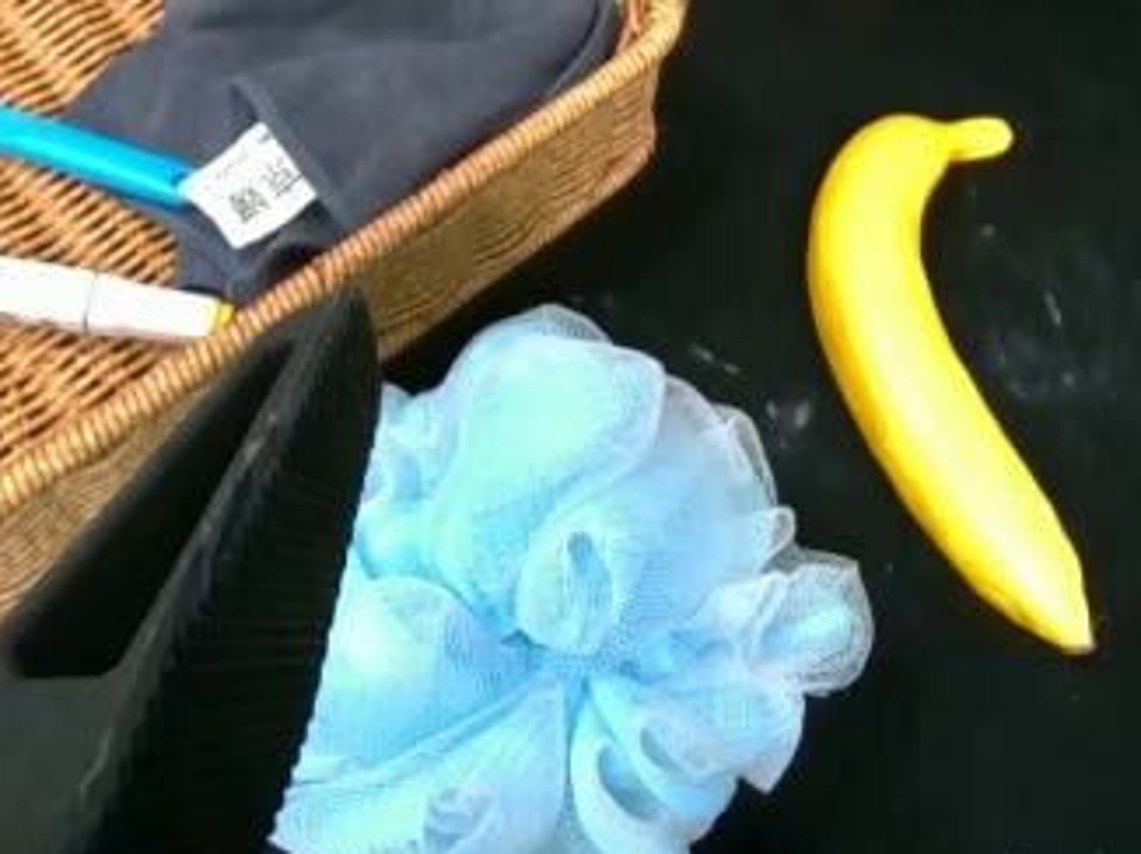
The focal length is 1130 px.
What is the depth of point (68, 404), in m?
0.32
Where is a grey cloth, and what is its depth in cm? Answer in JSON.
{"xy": [386, 15], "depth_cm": 33.8}
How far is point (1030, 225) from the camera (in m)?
0.40
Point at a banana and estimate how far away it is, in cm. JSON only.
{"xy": [946, 453], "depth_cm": 33.1}
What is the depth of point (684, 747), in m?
0.23
